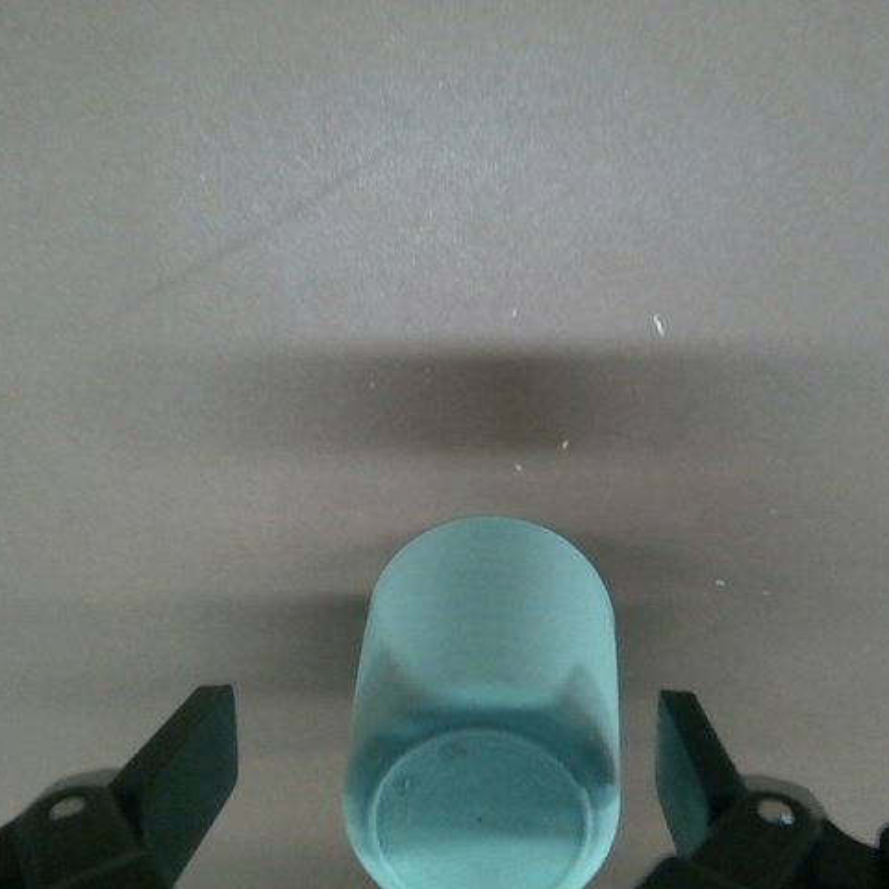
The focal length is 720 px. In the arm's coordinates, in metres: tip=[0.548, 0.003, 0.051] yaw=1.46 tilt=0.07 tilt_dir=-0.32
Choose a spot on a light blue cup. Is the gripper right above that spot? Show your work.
Light blue cup: at (482, 786)
Where the gripper would land: (453, 708)
Gap right in the image ≈ 0.007 m
Gap up in the image ≈ 0.001 m
Image right, in the arm's axes = (cos(yaw), sin(yaw)) = (cos(1.46), sin(1.46)) = (0.111, 0.994)
Image up, in the arm's axes = (-sin(yaw), cos(yaw)) = (-0.994, 0.111)
Move = gap right · image right + gap up · image up = 0.007 · (0.111, 0.994) + 0.001 · (-0.994, 0.111) = (0.000, 0.007) m
Goal = tip + move = (0.548, 0.003) + (0.000, 0.007) = (0.548, 0.010) m
Distance to move = √(0.000² + 0.007²) = 0.007 m
Lined up (within 0.02 m)? 0.007 < 0.02, so yes
